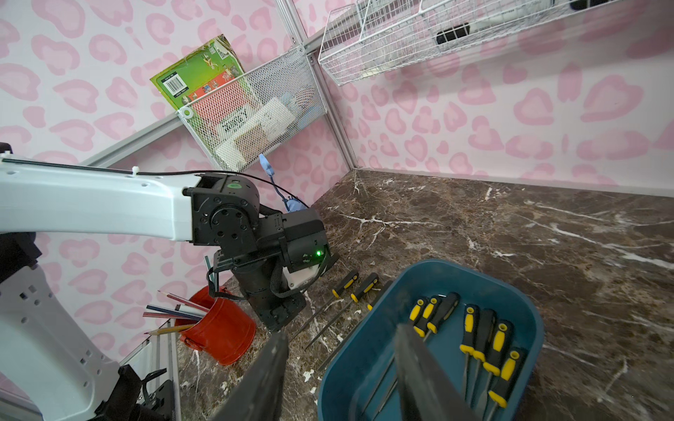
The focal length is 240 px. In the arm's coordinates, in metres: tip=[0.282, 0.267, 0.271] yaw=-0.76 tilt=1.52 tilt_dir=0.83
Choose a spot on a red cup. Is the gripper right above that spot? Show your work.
Red cup: at (221, 335)
Where the gripper would land: below the image
Error right in the image ~ -0.317 m
Error up in the image ~ 0.209 m
Image right, in the arm's axes = (cos(yaw), sin(yaw)) = (cos(-0.76), sin(-0.76)) = (0.725, -0.689)
Image up, in the arm's axes = (-sin(yaw), cos(yaw)) = (0.689, 0.725)
Move = error right * image right + error up * image up = -0.317 * (0.725, -0.689) + 0.209 * (0.689, 0.725) = (-0.086, 0.370) m
New position = tip + move = (0.282, 0.267) + (-0.086, 0.370) = (0.196, 0.637) m
Distance to move = sqrt((-0.086)**2 + 0.370**2) = 0.380 m
Lined up (within 0.02 m)? 0.380 >= 0.02, so no
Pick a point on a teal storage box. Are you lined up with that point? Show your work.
Teal storage box: at (434, 276)
Where the gripper would land: below the image
Error right in the image ~ 0.063 m
Error up in the image ~ 0.208 m
Image right, in the arm's axes = (cos(yaw), sin(yaw)) = (cos(-0.76), sin(-0.76)) = (0.725, -0.689)
Image up, in the arm's axes = (-sin(yaw), cos(yaw)) = (0.689, 0.725)
Move = error right * image right + error up * image up = 0.063 * (0.725, -0.689) + 0.208 * (0.689, 0.725) = (0.189, 0.107) m
New position = tip + move = (0.282, 0.267) + (0.189, 0.107) = (0.471, 0.374) m
Distance to move = sqrt(0.189**2 + 0.107**2) = 0.217 m
Lined up (within 0.02 m)? 0.217 >= 0.02, so no
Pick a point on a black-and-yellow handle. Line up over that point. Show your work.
Black-and-yellow handle: at (352, 276)
Where the gripper would land: below the image
Error right in the image ~ -0.074 m
Error up in the image ~ 0.284 m
Image right, in the arm's axes = (cos(yaw), sin(yaw)) = (cos(-0.76), sin(-0.76)) = (0.725, -0.689)
Image up, in the arm's axes = (-sin(yaw), cos(yaw)) = (0.689, 0.725)
Move = error right * image right + error up * image up = -0.074 * (0.725, -0.689) + 0.284 * (0.689, 0.725) = (0.142, 0.257) m
New position = tip + move = (0.282, 0.267) + (0.142, 0.257) = (0.424, 0.524) m
Distance to move = sqrt(0.142**2 + 0.257**2) = 0.294 m
Lined up before moving (within 0.02 m)? 0.294 >= 0.02, so no
